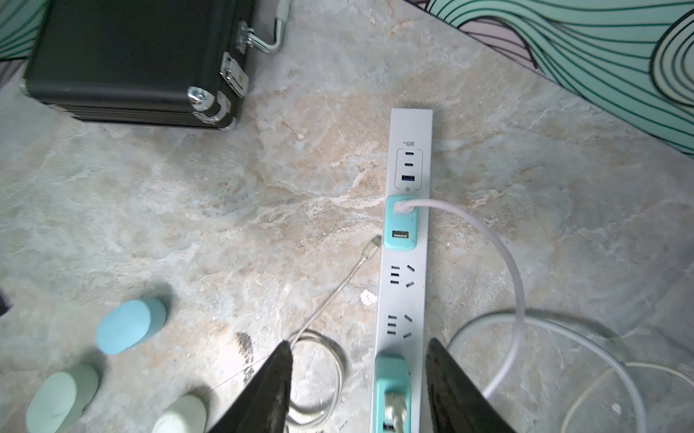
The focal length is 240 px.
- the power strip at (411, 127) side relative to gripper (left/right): right
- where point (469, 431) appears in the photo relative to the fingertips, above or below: below
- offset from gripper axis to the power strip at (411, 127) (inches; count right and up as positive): (2.3, 2.0)
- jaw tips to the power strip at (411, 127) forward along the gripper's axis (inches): 7.9
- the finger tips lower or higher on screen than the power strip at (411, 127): lower
